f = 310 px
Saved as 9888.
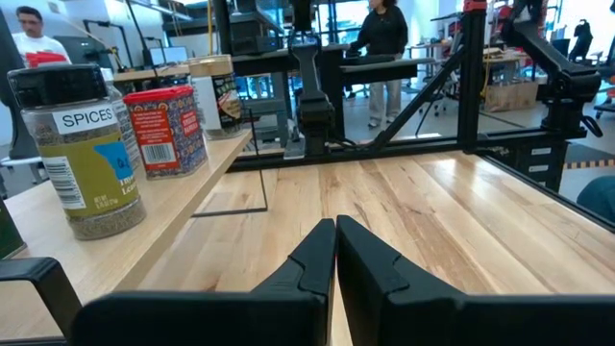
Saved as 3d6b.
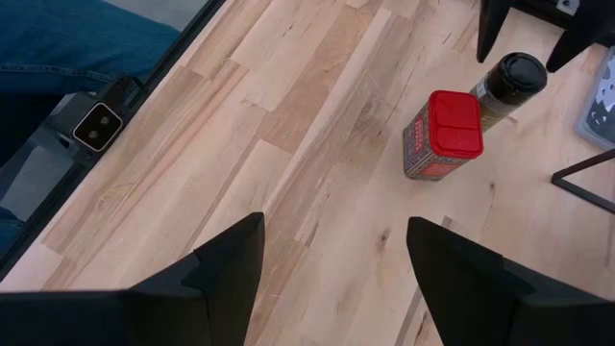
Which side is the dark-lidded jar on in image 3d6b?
right
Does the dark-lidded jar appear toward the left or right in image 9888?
left
